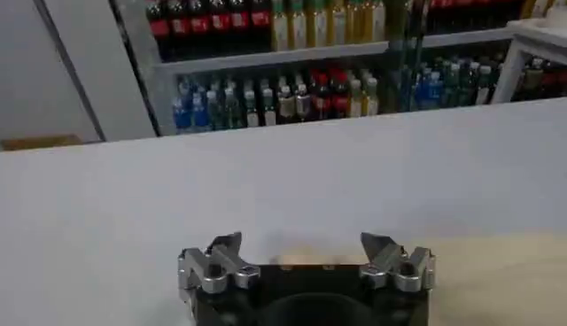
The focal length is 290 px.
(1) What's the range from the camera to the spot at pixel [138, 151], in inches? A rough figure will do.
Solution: around 16 in
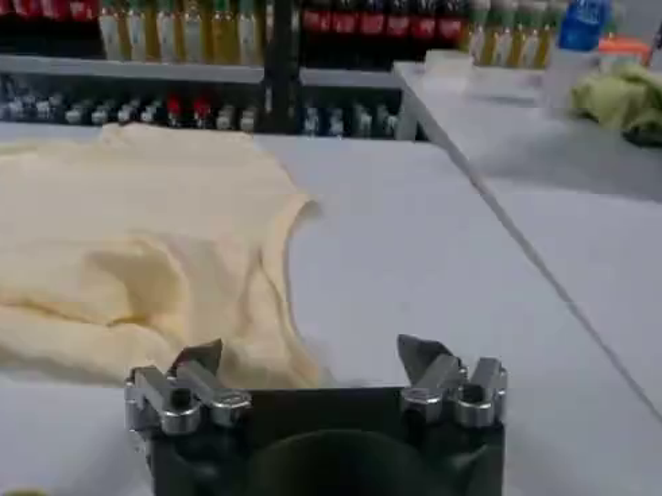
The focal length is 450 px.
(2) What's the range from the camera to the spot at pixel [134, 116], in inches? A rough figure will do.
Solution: around 50 in
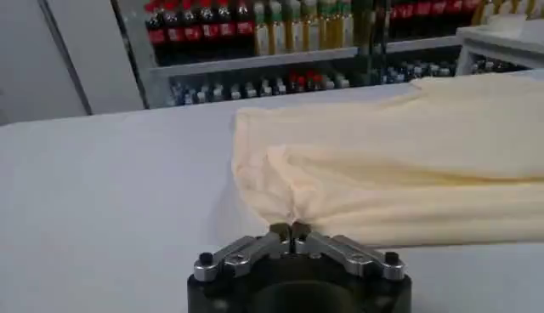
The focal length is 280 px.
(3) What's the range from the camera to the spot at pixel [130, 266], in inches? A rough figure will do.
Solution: around 8 in
